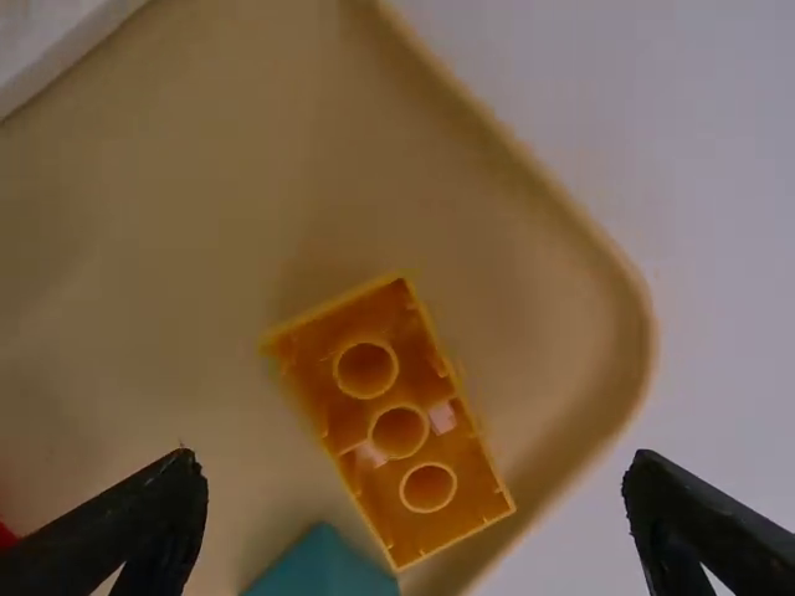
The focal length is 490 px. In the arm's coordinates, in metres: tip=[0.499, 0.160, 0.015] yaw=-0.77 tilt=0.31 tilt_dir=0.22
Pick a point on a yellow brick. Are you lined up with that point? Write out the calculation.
Yellow brick: at (400, 432)
Going straight down, the gripper lands at: (402, 452)
Gap right in the image ≈ 0.000 m
Gap up in the image ≈ 0.004 m
Image right, in the arm's axes = (cos(yaw), sin(yaw)) = (cos(-0.77), sin(-0.77)) = (0.718, -0.696)
Image up, in the arm's axes = (-sin(yaw), cos(yaw)) = (0.696, 0.718)
Move = gap right × image right + gap up × image up = 0.000 × (0.718, -0.696) + 0.004 × (0.696, 0.718) = (0.003, 0.003) m
Target = tip + move = (0.499, 0.160) + (0.003, 0.003) = (0.502, 0.163) m
Length of the move = √(0.003² + 0.003²) = 0.004 m
Lined up (within 0.02 m)? 0.004 < 0.02, so yes
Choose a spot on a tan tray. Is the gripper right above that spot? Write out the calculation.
Tan tray: at (603, 242)
Going straight down, the gripper lands at: (402, 452)
Gap right in the image ≈ 0.054 m
Gap up in the image ≈ 0.043 m
Image right, in the arm's axes = (cos(yaw), sin(yaw)) = (cos(-0.77), sin(-0.77)) = (0.718, -0.696)
Image up, in the arm's axes = (-sin(yaw), cos(yaw)) = (0.696, 0.718)
Move = gap right × image right + gap up × image up = 0.054 × (0.718, -0.696) + 0.043 × (0.696, 0.718) = (0.069, -0.007) m
Target = tip + move = (0.499, 0.160) + (0.069, -0.007) = (0.568, 0.153) m
Length of the move = √(0.069² + (-0.007)²) = 0.069 m
Lined up (within 0.02 m)? 0.069 ≥ 0.02, so no
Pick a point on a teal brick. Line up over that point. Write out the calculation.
Teal brick: at (321, 571)
Going straight down, the gripper lands at: (402, 452)
Gap right in the image ≈ -0.018 m
Gap up in the image ≈ -0.037 m
Image right, in the arm's axes = (cos(yaw), sin(yaw)) = (cos(-0.77), sin(-0.77)) = (0.718, -0.696)
Image up, in the arm's axes = (-sin(yaw), cos(yaw)) = (0.696, 0.718)
Move = gap right × image right + gap up × image up = -0.018 × (0.718, -0.696) + (-0.037) × (0.696, 0.718) = (-0.039, -0.014) m
Target = tip + move = (0.499, 0.160) + (-0.039, -0.014) = (0.460, 0.146) m
Length of the move = √((-0.039)² + (-0.014)²) = 0.041 m
Already lined up (within 0.02 m)? 0.041 ≥ 0.02, so no
